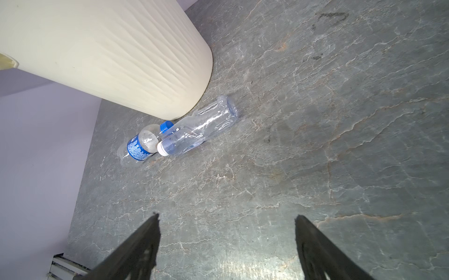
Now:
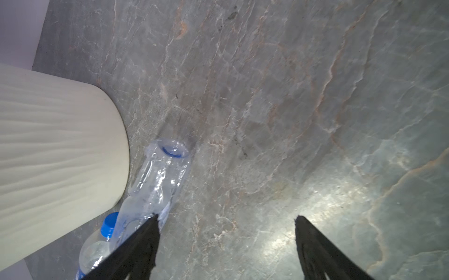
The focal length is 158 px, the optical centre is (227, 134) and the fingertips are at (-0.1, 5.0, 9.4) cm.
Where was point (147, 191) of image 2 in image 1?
[204, 117]
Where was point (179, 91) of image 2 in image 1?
[255, 80]
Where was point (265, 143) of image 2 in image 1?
[285, 141]
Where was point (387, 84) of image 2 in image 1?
[383, 154]
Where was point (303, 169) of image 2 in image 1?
[297, 171]
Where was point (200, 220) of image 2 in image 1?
[215, 161]
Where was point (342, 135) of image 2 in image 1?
[334, 166]
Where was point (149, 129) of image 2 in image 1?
[222, 90]
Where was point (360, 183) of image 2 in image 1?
[326, 201]
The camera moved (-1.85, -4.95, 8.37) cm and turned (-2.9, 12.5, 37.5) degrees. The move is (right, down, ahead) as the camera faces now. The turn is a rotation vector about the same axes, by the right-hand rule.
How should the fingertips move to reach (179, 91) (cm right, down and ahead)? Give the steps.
Match in image 1: (255, 80)
Lens distortion: small
Corrected for the turn = (255, 80) rotated by (2.9, -12.5, -37.5) degrees = (181, 76)
Disparity in y = 76 - 91 = -15 px
Pixels from centre = 76 - 134 = -58 px
Depth = (focal length * move down - pixels from centre * move ahead) / disparity = (158 * (-4.95) - (-58) * 8.37) / (-15) = (-782.1 - (-485.46)) / (-15) = -296.64 / (-15) = 19.8 cm
Right of the camera: about -6.0 cm
Down from the camera: about -5.1 cm
Offset = (right, down, depth) - fingertips = (-6.0, -5.1, 19.8) - (-0.1, 5.0, 9.4) = (-5.9, -10.1, 10.4) cm
Is that point where the fingertips would close? no
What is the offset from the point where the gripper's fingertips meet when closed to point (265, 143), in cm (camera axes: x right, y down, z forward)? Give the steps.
Match in image 1: (285, 141)
Lens distortion: small
Corrected for the turn = (285, 141) rotated by (2.9, -12.5, -37.5) degrees = (241, 109)
Disparity in y = 109 - 143 = -34 px
Pixels from centre = 109 - 134 = -25 px
Depth = (focal length * move down - pixels from centre * move ahead) / disparity = (158 * (-4.95) - (-25) * 8.37) / (-34) = (-782.1 - (-209.25)) / (-34) = -572.85 / (-34) = 16.8 cm
Right of the camera = (x - centre x) * depth / focal length = (265 - 227) * 16.8 / 158 = 4.0 cm
Down from the camera = (y - centre y) * depth / focal length = (143 - 134) * 16.8 / 158 = 1.0 cm
Offset = (right, down, depth) - fingertips = (4.0, 1.0, 16.8) - (-0.1, 5.0, 9.4) = (4.1, -4.0, 7.4) cm
Is that point where the fingertips would close? no
